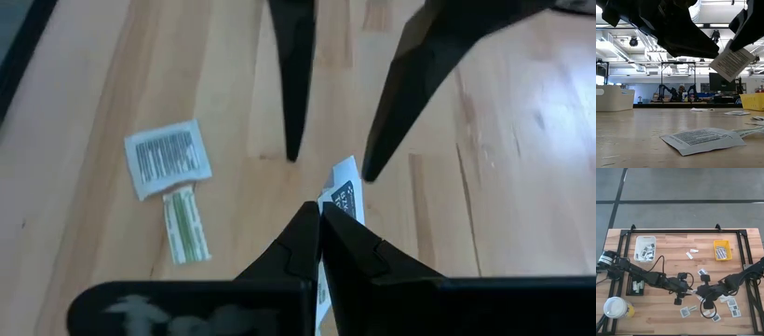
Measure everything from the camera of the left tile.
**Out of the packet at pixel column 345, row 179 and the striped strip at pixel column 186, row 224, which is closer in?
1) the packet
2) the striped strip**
1

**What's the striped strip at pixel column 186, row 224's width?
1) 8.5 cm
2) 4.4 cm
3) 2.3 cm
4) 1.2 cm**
3

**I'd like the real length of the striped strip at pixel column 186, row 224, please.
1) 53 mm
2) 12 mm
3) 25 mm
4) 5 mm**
1

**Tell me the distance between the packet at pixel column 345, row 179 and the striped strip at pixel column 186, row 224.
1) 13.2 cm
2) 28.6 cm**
1

